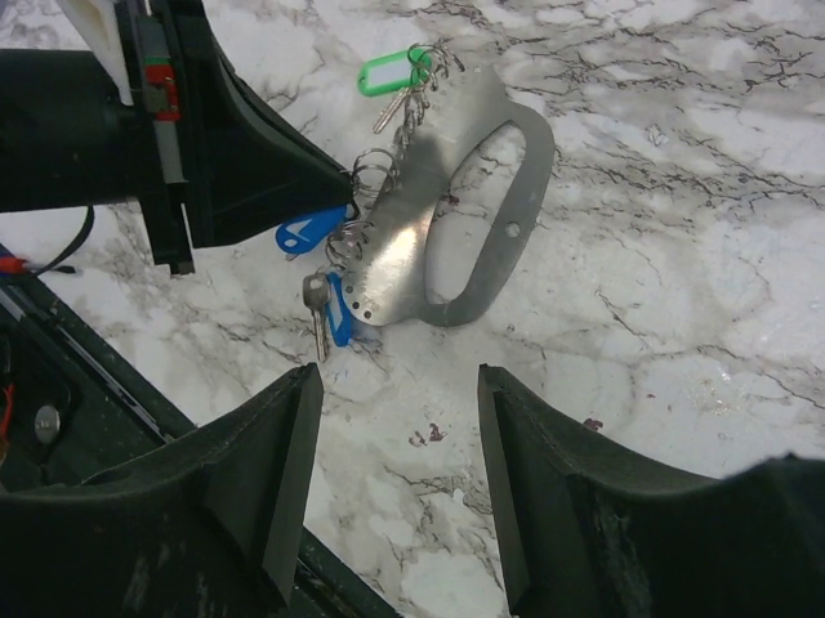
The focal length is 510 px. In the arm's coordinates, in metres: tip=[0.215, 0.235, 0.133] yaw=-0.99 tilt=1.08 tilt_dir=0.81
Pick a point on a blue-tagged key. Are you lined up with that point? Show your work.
Blue-tagged key: at (299, 234)
Spot straight below the gripper: (501, 383)
Error right in the image ≈ -0.103 m
Error up in the image ≈ 0.084 m
Image right, in the arm's axes = (cos(yaw), sin(yaw)) = (cos(-0.99), sin(-0.99)) = (0.549, -0.836)
Image up, in the arm's axes = (-sin(yaw), cos(yaw)) = (0.836, 0.549)
Move = error right × image right + error up × image up = -0.103 × (0.549, -0.836) + 0.084 × (0.836, 0.549) = (0.014, 0.132) m
Target = tip + move = (0.215, 0.235) + (0.014, 0.132) = (0.229, 0.367) m
Length of the move = √(0.014² + 0.132²) = 0.133 m
Lined up (within 0.02 m)? 0.133 ≥ 0.02, so no
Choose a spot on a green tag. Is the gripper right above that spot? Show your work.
Green tag: at (388, 74)
Spot straight below the gripper: (501, 383)
Error right in the image ≈ -0.057 m
Error up in the image ≈ 0.185 m
Image right, in the arm's axes = (cos(yaw), sin(yaw)) = (cos(-0.99), sin(-0.99)) = (0.549, -0.836)
Image up, in the arm's axes = (-sin(yaw), cos(yaw)) = (0.836, 0.549)
Move = error right × image right + error up × image up = -0.057 × (0.549, -0.836) + 0.185 × (0.836, 0.549) = (0.123, 0.149) m
Target = tip + move = (0.215, 0.235) + (0.123, 0.149) = (0.338, 0.384) m
Length of the move = √(0.123² + 0.149²) = 0.193 m
Lined up (within 0.02 m)? 0.193 ≥ 0.02, so no
